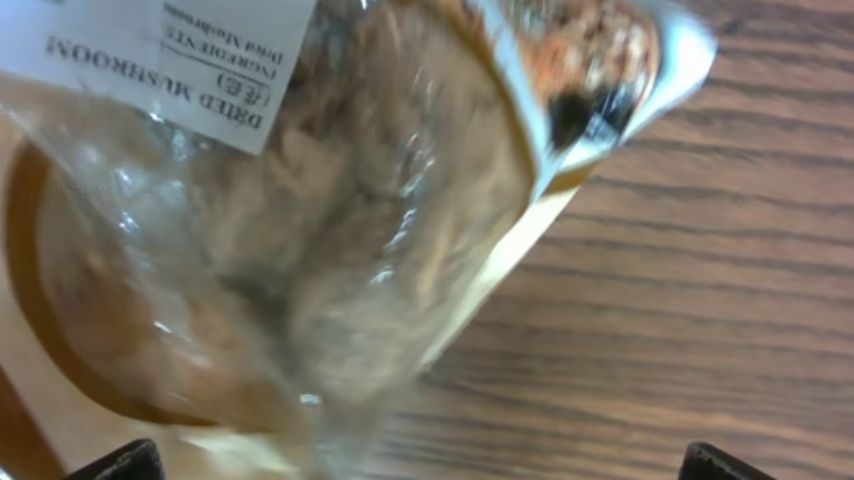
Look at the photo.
To move the label at [181, 49] closer to the middle of the picture, which way would it have to go, right or left?
right
If y grows downward from the top of the photo, does the label at [181, 49] have a smaller y than the packet at [322, 154]?
yes
Suppose a hand presses on the camera-view right side of the label at [181, 49] and shoves it sideways; will the label at [181, 49] go away from the gripper or toward the gripper?
away from the gripper
